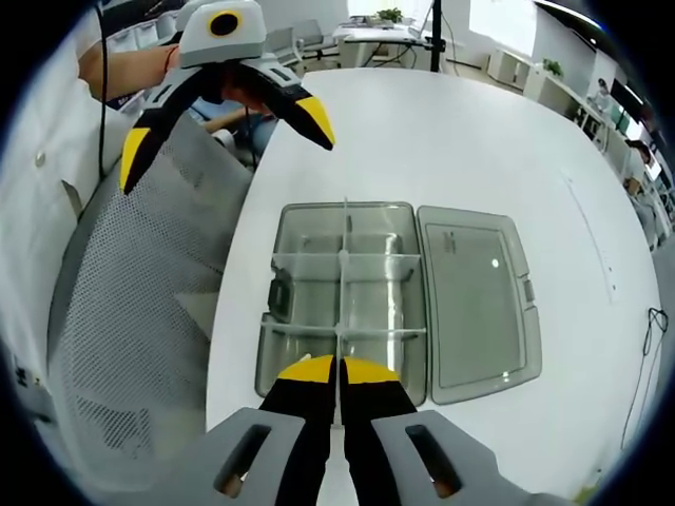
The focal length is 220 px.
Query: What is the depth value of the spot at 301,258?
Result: 169 millimeters from the camera.
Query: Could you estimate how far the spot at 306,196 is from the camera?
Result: 261 millimeters or so.
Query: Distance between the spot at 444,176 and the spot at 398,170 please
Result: About 63 millimeters.
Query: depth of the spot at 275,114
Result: About 160 millimeters.
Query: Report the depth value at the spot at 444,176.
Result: 257 millimeters from the camera.
